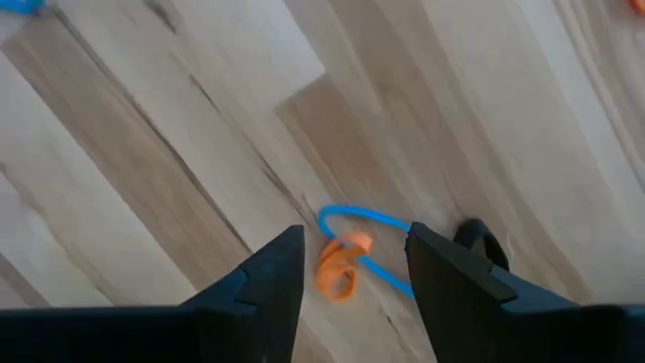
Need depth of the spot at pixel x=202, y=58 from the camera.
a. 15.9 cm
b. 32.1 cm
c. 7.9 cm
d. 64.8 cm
a.
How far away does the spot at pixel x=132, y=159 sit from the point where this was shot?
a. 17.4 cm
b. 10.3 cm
a.
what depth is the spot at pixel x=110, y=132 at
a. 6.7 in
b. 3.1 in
a.
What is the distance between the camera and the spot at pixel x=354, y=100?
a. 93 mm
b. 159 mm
b.
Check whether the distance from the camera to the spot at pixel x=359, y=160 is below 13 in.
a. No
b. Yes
b.
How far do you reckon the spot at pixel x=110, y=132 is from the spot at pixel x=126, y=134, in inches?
0.3 in
